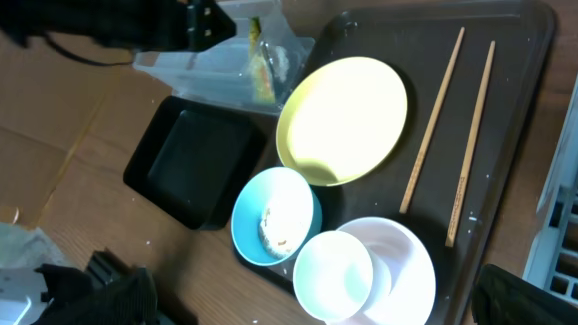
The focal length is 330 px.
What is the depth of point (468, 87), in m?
0.360
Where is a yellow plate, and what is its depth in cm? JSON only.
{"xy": [342, 121], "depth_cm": 42.9}
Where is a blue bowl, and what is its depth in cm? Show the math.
Pixel: (279, 181)
Edges: (236, 248), (308, 185)
Span in the image = √((308 − 236)² + (248 − 185)²) = 96 px
Physical span ≈ 11.7 cm
Depth = focal length × physical span / span in the image = 330 × 11.7 / 96 = 40.2 cm
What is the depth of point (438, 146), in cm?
35.5
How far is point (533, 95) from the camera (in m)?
0.325
